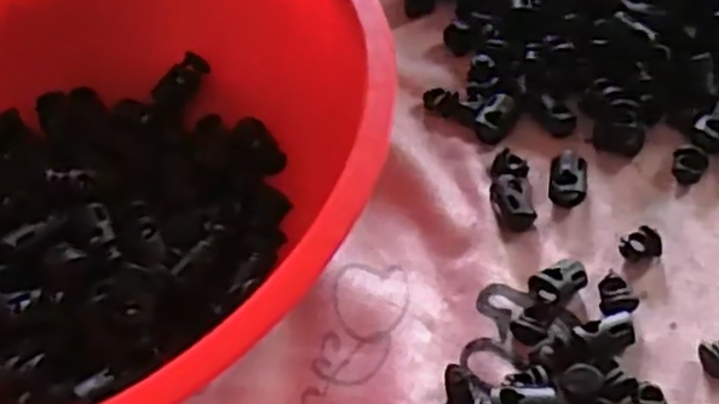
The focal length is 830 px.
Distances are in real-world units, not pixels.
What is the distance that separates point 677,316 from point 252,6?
201 mm

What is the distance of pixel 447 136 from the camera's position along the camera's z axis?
1.110 feet

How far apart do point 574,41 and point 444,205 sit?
93 millimetres

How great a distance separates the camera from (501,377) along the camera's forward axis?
0.891 ft

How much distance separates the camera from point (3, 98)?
35.3 centimetres

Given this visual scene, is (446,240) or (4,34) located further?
(4,34)

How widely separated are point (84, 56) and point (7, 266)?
0.355 ft

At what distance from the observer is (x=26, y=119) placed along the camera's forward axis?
0.358m

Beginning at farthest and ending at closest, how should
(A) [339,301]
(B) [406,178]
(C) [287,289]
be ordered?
(B) [406,178] > (A) [339,301] > (C) [287,289]

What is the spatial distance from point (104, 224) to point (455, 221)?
0.415ft

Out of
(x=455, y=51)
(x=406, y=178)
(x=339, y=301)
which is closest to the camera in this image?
(x=339, y=301)

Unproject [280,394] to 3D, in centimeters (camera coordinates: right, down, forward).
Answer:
(-2.6, 6.4, 27.8)

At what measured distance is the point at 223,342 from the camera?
21.2 cm

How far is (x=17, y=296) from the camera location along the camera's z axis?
0.277 meters

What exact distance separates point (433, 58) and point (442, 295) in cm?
12.4

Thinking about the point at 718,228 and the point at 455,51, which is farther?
the point at 455,51

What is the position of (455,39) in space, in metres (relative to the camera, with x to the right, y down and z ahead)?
(0.044, -0.074, 0.371)

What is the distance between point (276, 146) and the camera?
32.8cm

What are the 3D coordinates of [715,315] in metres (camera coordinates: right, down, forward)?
(0.121, 0.039, 0.276)

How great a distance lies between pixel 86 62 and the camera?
36.0 cm

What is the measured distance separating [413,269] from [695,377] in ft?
0.335

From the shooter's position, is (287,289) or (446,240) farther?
(446,240)

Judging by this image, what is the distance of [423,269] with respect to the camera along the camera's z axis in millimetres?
302
